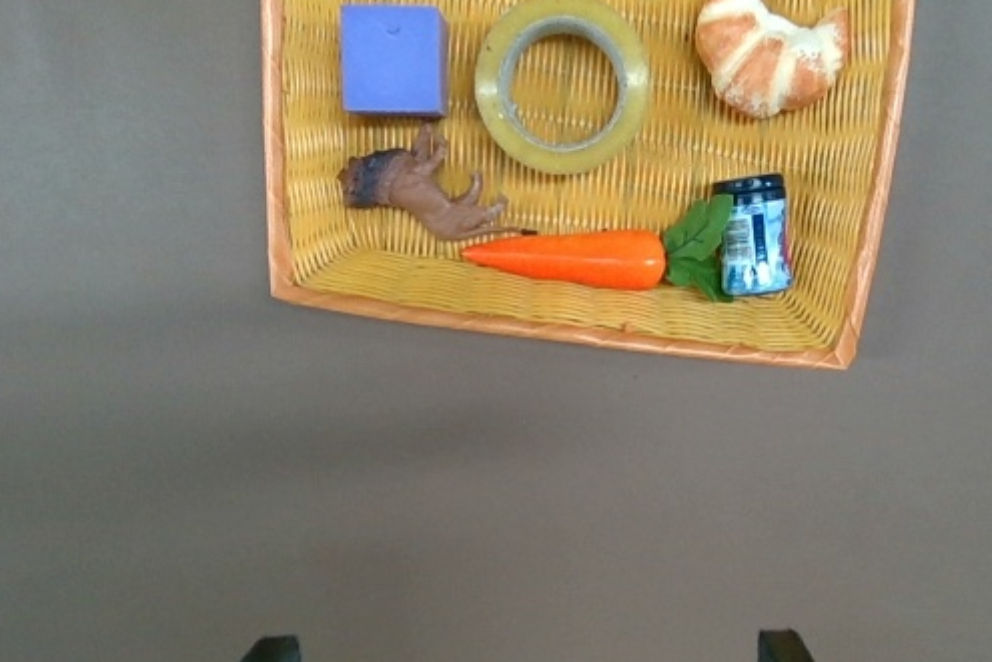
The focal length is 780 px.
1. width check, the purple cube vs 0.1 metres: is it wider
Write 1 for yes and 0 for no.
0
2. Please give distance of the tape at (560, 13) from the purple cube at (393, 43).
0.105 metres
